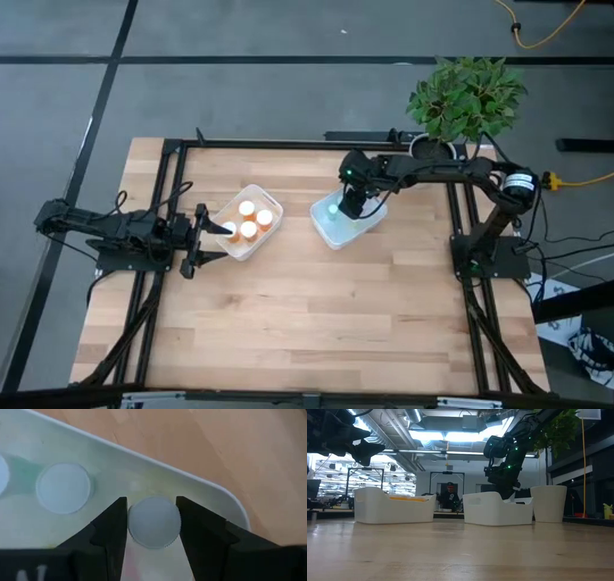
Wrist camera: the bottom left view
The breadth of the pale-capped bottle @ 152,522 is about 2.5cm.
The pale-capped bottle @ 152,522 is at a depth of 9.3cm.
